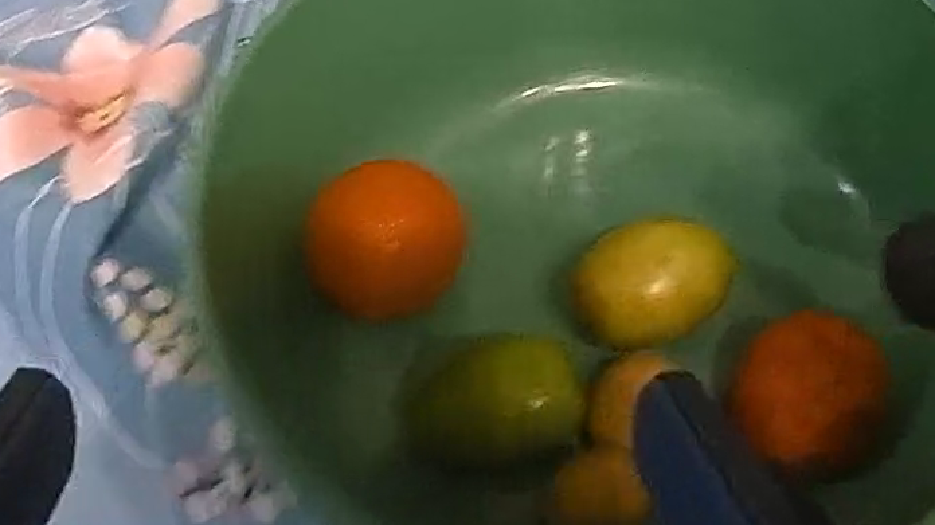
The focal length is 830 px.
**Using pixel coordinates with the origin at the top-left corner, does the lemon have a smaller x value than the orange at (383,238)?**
No.

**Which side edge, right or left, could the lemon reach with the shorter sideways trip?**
Right.

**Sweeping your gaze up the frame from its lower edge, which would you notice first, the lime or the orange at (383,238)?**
The lime.

